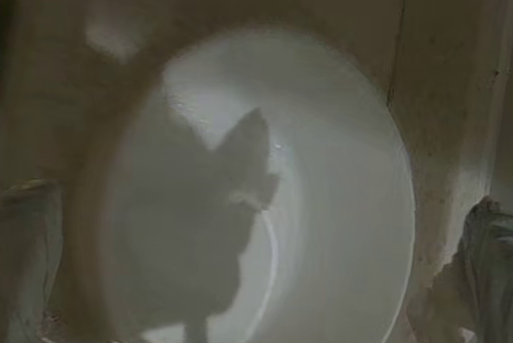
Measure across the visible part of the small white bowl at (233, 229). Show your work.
Real span: about 11.6 cm
Edges: (98, 225), (413, 235)
Span in pixels = sqrt((413 - 98)^2 + (235 - 225)^2) = 315 px
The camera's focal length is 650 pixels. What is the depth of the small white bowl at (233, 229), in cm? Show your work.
Depth = focal length * real span / span in pixels = 650 * 11.6 / 315 = 23.9 cm
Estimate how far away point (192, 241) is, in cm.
24.5
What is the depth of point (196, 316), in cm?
24.5
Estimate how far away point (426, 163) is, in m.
0.284
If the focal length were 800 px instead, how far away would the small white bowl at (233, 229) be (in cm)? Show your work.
Depth = focal length * real span / span in pixels = 800 * 11.6 / 315 = 29.5 cm
